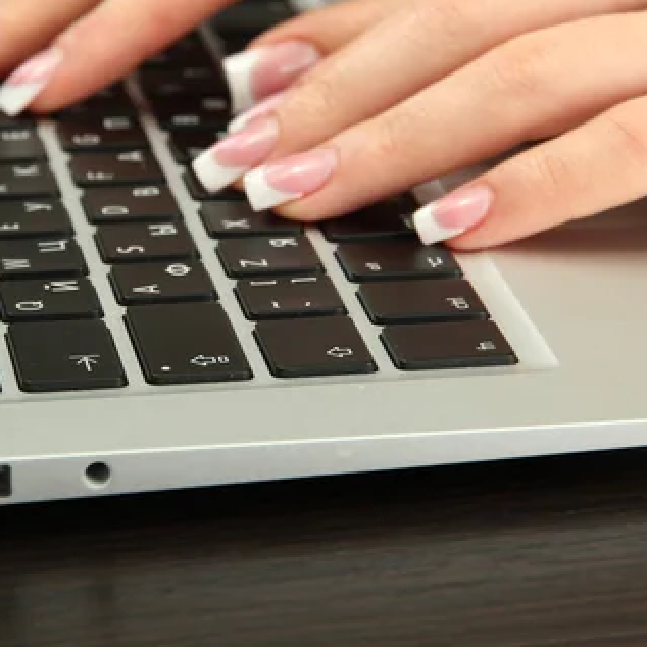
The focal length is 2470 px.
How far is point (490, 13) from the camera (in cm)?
36.3
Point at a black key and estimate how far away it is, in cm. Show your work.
Location: (448, 345)
Opposite edges: (384, 345), (511, 347)
Span in pixels = sqrt((511 - 384)^2 + (347 - 345)^2) = 127 px
Real span: about 1.6 cm
Depth = focal length * real span / span in pixels = 2470 * 1.6 / 127 = 31.1 cm
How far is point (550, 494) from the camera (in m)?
0.302
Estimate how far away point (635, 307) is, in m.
0.324
